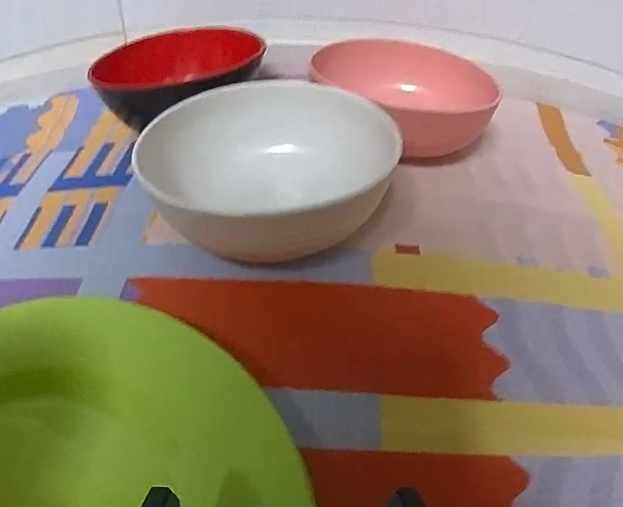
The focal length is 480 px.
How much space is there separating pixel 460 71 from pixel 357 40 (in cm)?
7.8

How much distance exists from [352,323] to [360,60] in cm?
22.3

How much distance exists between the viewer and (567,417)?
17.9 cm

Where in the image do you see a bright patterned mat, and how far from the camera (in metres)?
(433, 339), 0.208 metres

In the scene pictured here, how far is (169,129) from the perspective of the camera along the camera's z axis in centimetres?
25.0

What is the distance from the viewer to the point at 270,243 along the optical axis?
0.664 ft

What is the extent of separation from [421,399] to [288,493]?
76mm

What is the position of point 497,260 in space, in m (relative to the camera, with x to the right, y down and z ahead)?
(0.101, 0.000, 0.249)

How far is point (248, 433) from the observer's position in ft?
0.481

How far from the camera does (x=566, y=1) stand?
1.118 feet

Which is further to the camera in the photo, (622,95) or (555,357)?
(622,95)

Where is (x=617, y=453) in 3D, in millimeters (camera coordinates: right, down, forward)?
(135, 77, 166)

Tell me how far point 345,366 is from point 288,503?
7.5cm

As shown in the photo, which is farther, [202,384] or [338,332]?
[338,332]

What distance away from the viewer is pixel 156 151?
238 millimetres

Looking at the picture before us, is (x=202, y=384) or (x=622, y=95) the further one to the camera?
(x=622, y=95)

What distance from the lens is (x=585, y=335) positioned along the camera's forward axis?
8.41 inches

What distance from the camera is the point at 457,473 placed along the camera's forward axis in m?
0.161
